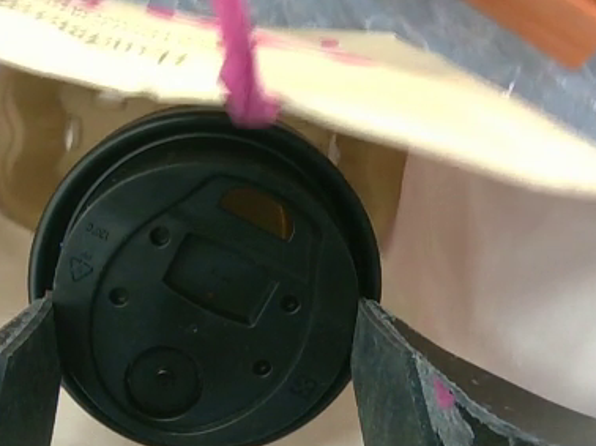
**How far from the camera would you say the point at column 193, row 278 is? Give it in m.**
0.141 m.

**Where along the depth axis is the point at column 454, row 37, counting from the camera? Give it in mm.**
421 mm.

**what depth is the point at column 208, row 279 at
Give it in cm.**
14.1 cm.

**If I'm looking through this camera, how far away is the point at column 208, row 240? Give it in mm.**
138 mm.

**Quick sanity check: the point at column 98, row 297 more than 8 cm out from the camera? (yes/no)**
Yes.

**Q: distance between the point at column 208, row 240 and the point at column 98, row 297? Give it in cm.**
2.9 cm.

